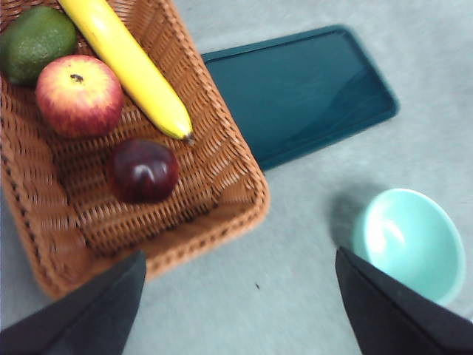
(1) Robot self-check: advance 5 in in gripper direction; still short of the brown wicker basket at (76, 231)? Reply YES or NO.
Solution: YES.
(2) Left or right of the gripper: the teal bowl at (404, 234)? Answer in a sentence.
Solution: To center on the teal bowl at (404, 234), the arm must translate right.
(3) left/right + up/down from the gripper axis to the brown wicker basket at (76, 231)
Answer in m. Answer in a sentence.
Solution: In the gripper's own frame, pointing the fingers straight at the brown wicker basket at (76, 231) calls for a shift of 0.147 m left and 0.077 m down.
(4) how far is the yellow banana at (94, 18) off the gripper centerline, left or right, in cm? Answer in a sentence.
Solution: The lateral shift required before the jaws line up with the yellow banana at (94, 18) is 13.9 cm left.
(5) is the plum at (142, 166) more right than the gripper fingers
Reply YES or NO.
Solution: NO.
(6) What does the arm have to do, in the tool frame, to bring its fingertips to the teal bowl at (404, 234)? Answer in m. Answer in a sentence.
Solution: The TCP reaches the teal bowl at (404, 234) after a tool-frame translation of 0.198 m right, 0.139 m down and 0.258 m forward.
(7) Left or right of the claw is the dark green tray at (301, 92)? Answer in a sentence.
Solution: The side of the gripper that the dark green tray at (301, 92) is on is the right.
